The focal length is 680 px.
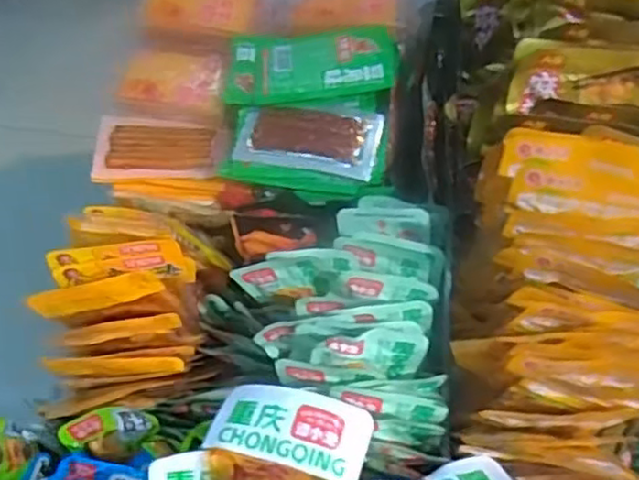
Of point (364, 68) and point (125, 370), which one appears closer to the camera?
point (125, 370)

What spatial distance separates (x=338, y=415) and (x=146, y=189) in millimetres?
299

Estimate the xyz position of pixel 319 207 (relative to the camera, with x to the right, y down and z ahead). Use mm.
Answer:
(0, -27, 554)

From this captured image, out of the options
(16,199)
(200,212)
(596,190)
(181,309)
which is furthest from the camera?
(16,199)

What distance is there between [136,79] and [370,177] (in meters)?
0.23

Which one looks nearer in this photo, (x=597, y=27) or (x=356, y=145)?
(x=597, y=27)

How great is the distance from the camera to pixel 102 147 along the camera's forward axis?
59.1 centimetres

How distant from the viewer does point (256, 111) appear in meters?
0.56

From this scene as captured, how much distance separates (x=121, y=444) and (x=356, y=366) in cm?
16.6

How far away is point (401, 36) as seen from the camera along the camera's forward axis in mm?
622

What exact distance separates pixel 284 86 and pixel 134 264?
19.2 cm

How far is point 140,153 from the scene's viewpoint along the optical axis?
1.924 ft

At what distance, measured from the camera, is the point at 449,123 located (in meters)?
0.54

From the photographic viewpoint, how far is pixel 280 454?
1.168ft

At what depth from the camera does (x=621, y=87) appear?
1.564ft

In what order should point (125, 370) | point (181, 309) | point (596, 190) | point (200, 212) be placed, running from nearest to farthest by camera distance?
point (596, 190), point (125, 370), point (181, 309), point (200, 212)

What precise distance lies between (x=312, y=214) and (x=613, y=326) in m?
0.25

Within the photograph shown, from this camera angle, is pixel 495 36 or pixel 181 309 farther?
pixel 495 36

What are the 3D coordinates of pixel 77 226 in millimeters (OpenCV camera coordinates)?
(-185, -10, 518)

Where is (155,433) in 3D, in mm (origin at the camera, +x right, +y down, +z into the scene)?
(-109, 128, 450)

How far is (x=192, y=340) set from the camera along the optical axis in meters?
0.55

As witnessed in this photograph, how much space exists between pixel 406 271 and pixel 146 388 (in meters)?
0.20

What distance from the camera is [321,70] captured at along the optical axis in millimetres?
562
